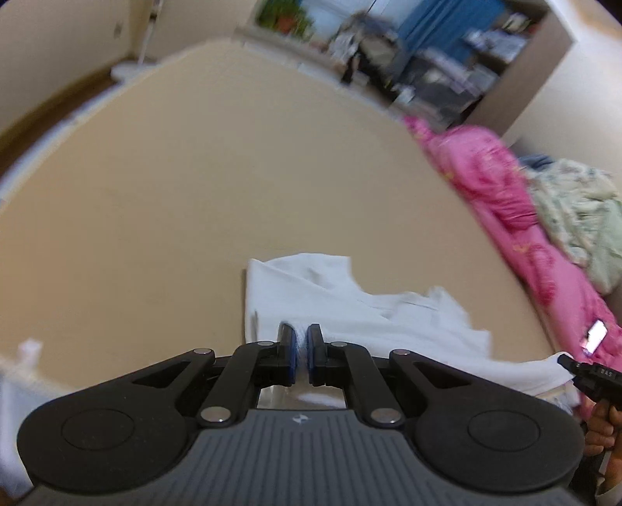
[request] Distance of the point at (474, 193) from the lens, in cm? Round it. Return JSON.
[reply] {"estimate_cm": 118}
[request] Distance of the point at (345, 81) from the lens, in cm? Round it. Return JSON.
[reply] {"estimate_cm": 186}
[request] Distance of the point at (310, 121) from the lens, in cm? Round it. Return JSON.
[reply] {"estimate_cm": 85}
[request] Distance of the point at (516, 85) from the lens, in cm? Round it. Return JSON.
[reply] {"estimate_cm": 166}
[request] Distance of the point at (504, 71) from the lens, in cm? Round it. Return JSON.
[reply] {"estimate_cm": 173}
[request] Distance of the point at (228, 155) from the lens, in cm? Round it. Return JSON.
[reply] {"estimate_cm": 54}
